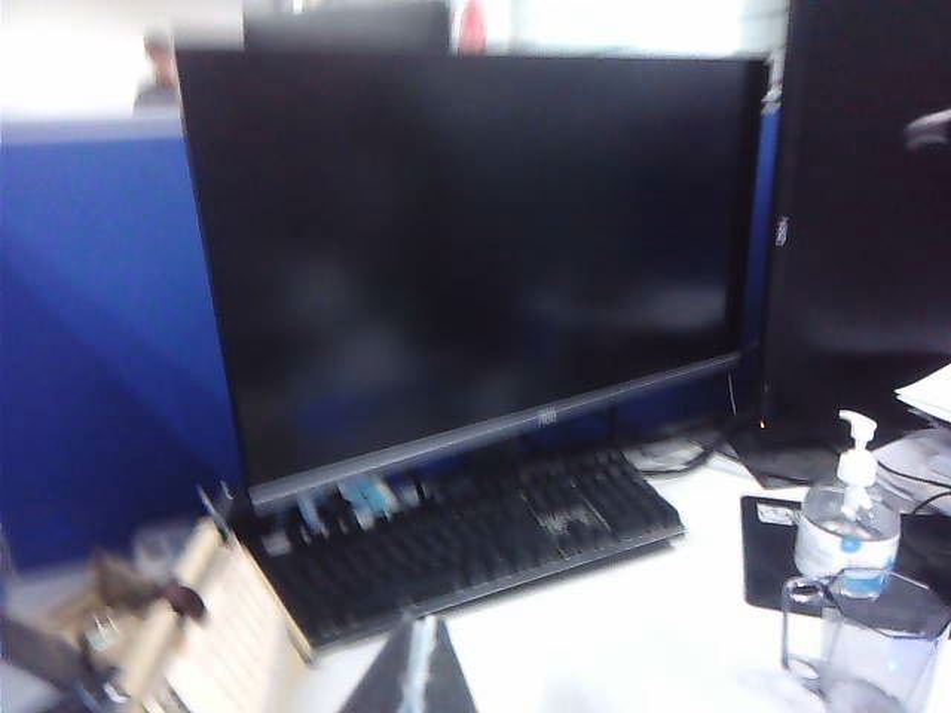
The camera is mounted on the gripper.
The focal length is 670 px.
> Turn the image a quarter turn counterclockwise. Which of the sanitizer bottle @ [850, 528] or the monitor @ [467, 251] would then be further left?
the monitor
> Counting sideways only, which of the sanitizer bottle @ [850, 528] or the monitor sits farther from the left side of the frame?
the sanitizer bottle
> In standard pixel coordinates, does the sanitizer bottle @ [850, 528] have a smaller x-coordinate than the monitor?
no
